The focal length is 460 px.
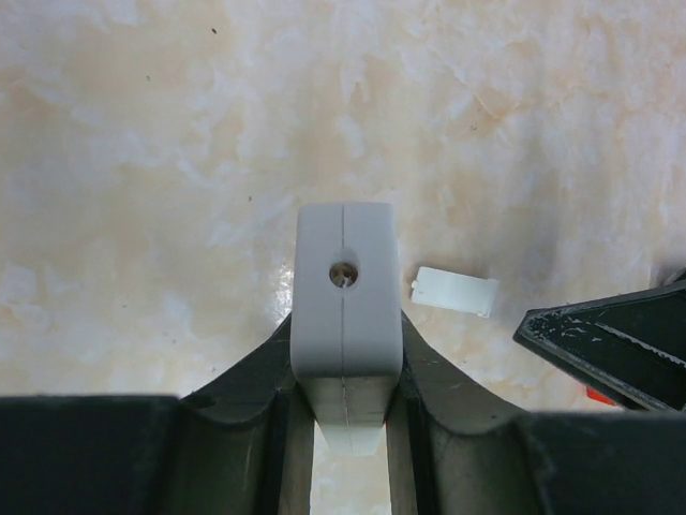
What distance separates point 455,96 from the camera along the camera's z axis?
30.4 centimetres

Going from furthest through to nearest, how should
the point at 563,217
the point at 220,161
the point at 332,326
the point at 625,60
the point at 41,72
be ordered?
the point at 625,60 → the point at 563,217 → the point at 220,161 → the point at 41,72 → the point at 332,326

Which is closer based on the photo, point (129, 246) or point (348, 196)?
point (129, 246)

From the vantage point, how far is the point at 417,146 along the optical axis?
29.1 centimetres

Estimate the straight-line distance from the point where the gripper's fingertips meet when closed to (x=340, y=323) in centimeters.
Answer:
6.4

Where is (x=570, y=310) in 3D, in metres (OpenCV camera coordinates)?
(0.117, 0.027, 0.235)

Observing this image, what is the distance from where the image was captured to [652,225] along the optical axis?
42.9 centimetres

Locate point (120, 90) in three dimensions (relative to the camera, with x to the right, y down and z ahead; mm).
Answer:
(-101, -76, 210)

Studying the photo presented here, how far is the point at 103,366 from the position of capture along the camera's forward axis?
0.701ft

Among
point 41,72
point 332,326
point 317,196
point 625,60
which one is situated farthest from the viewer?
point 625,60

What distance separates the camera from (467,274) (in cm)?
31.9

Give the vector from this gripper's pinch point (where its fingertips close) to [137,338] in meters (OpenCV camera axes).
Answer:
(-0.099, 0.019, 0.071)

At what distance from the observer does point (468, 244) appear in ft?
1.042

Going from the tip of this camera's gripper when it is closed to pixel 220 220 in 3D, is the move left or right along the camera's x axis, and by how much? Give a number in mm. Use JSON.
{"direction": "left", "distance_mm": 64}

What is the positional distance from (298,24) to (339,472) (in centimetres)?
25.8

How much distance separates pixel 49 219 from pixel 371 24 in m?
0.200

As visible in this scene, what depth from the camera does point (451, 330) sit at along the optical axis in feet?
1.034

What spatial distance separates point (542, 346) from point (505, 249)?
11.3 centimetres

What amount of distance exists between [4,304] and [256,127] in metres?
0.139

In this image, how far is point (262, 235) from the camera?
246mm

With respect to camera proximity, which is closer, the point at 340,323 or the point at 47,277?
the point at 340,323

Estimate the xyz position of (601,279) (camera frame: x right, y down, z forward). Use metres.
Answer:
(0.224, 0.019, 0.395)

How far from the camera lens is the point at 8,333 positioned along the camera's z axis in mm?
195

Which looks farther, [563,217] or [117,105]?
[563,217]

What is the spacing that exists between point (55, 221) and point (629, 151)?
43.7 centimetres

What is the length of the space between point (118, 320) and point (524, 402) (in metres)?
0.295

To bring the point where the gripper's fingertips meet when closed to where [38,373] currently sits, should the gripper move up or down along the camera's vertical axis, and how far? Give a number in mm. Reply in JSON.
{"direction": "down", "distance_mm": 31}
